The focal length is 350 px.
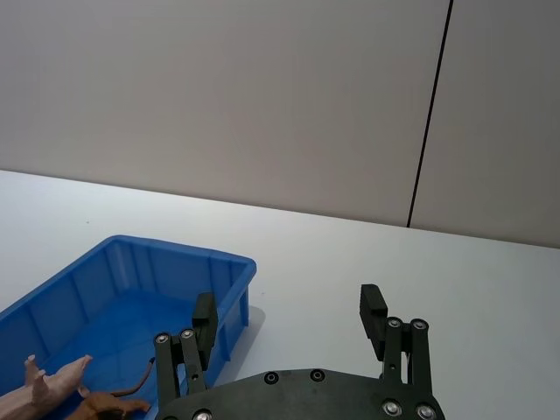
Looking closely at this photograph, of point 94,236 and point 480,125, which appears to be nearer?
point 480,125

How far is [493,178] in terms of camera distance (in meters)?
0.481

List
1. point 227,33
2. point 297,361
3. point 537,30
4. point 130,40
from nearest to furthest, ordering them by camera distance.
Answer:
1. point 297,361
2. point 537,30
3. point 227,33
4. point 130,40

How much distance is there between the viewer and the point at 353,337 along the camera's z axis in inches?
13.87

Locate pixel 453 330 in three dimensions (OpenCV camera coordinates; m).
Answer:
(0.184, 0.126, 0.359)

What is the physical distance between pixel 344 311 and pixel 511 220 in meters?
0.306

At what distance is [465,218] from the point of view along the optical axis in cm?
51.8

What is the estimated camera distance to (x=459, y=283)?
0.423 m

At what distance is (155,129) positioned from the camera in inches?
23.90

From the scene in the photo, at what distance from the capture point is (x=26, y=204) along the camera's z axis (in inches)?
24.00

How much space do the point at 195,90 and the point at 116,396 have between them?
1.455 ft

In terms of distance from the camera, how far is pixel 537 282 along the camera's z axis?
425 millimetres

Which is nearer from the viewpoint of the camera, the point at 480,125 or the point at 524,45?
the point at 524,45

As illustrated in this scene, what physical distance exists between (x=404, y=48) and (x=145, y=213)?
0.467 metres

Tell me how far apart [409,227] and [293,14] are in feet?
1.175

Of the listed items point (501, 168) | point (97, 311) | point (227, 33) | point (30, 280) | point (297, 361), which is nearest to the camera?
point (297, 361)

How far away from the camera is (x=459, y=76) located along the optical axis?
44.4 cm

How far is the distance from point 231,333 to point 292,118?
1.115 ft

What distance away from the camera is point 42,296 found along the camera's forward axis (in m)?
0.304

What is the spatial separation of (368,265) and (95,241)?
39.7 centimetres

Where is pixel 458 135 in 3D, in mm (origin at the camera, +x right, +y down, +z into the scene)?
(248, -104, 473)

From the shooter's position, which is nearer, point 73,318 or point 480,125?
point 73,318

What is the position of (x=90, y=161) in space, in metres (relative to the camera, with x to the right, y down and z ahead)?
(-0.374, -0.098, 0.681)
